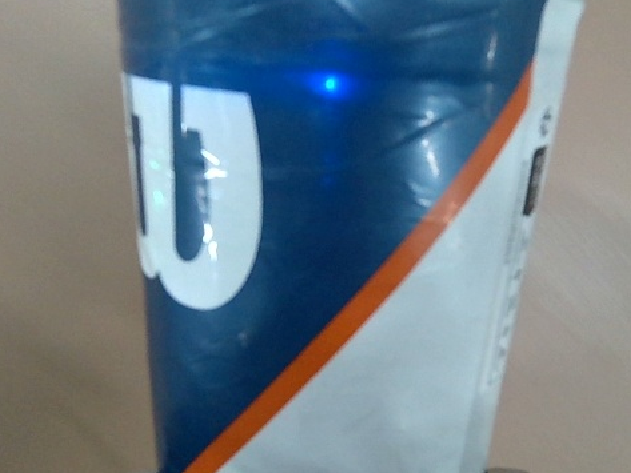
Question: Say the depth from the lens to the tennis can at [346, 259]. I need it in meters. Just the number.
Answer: 0.073

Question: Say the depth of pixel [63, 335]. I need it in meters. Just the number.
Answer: 0.267

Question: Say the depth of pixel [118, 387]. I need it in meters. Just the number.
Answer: 0.263

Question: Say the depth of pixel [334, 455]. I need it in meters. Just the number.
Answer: 0.081

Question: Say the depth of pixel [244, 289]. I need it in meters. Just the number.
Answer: 0.077

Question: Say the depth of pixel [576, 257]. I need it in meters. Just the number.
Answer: 0.213

